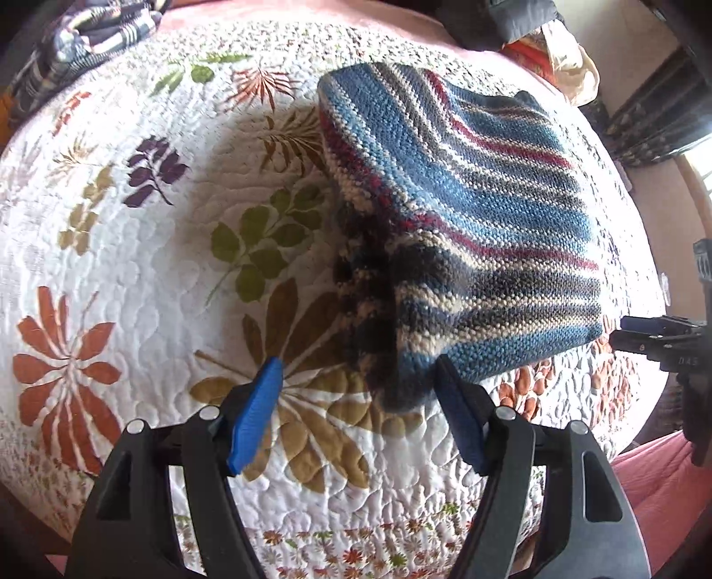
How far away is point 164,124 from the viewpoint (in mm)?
178

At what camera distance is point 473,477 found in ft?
0.546

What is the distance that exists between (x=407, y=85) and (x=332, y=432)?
0.820 ft

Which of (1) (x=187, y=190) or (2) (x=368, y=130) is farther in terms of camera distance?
(1) (x=187, y=190)

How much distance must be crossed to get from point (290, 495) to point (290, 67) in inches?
15.83

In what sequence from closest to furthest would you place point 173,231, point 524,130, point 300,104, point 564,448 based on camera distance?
point 564,448 < point 173,231 < point 524,130 < point 300,104

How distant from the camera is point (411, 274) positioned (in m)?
0.121

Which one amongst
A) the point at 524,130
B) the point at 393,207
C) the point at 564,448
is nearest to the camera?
the point at 564,448

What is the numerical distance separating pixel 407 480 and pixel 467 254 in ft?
0.506

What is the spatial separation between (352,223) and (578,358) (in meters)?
0.287

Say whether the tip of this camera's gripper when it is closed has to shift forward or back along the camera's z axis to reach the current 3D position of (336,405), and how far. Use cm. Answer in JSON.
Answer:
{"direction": "forward", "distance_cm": 3.2}

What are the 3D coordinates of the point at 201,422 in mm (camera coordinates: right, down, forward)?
(-46, 38, 65)

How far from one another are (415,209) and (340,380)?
0.111 metres

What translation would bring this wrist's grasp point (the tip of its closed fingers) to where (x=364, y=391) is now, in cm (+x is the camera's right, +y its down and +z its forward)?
(0.5, 2.8, 3.9)

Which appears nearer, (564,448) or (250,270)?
(564,448)

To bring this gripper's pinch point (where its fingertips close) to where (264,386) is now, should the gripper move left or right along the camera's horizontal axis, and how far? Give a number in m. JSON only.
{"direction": "left", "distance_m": 0.034}

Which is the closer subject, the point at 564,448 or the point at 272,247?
the point at 564,448

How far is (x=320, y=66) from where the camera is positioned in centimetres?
24.2

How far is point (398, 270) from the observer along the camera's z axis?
12.5 centimetres

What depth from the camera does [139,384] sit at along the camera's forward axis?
12.9cm

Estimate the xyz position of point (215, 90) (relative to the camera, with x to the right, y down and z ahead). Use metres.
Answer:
(-0.149, -0.214, 0.200)

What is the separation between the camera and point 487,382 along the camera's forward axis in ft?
0.633

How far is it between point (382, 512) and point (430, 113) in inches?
11.14

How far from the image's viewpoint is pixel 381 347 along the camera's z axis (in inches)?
5.30

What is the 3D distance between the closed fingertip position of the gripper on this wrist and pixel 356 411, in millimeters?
53

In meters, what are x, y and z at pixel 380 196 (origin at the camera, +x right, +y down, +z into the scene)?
(0.011, -0.045, 0.122)

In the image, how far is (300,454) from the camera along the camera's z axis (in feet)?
0.484
